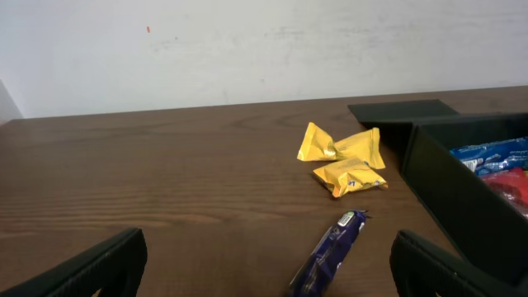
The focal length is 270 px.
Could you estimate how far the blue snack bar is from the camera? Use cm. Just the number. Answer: 24.7
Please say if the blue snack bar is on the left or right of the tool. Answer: right
